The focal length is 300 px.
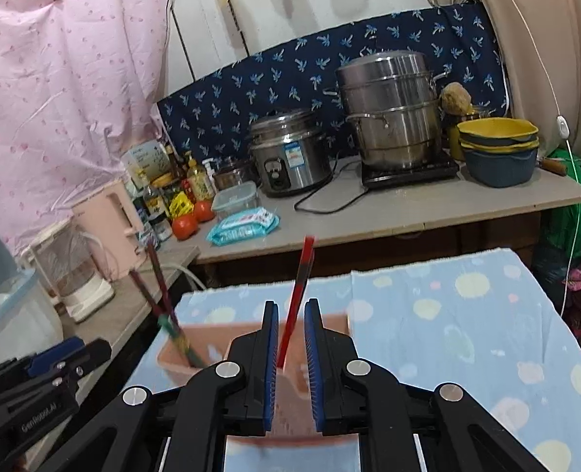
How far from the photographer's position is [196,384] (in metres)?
0.068

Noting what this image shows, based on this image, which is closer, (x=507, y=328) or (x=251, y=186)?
(x=507, y=328)

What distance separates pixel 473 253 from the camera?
73.0 cm

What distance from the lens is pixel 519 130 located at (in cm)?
60.6

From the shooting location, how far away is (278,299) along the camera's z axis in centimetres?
54.3

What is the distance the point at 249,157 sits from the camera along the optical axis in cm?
129.8

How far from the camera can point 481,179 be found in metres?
0.668

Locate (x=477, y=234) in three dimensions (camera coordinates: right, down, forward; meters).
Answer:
(0.505, -0.004, 0.704)

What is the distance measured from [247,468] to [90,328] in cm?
48.2

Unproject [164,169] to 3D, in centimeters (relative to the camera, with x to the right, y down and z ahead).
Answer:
(-55.8, -29.5, 123.4)

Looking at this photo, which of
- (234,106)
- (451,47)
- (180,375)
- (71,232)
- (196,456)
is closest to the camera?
(196,456)

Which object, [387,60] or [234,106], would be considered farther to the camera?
[234,106]

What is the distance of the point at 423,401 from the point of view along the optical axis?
2.66 inches

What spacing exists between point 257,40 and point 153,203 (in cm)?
80.3

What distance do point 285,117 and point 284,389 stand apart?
82.2 centimetres

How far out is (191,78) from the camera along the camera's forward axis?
121.5 centimetres

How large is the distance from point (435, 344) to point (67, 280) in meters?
0.779

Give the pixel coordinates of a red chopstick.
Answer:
(298,289)
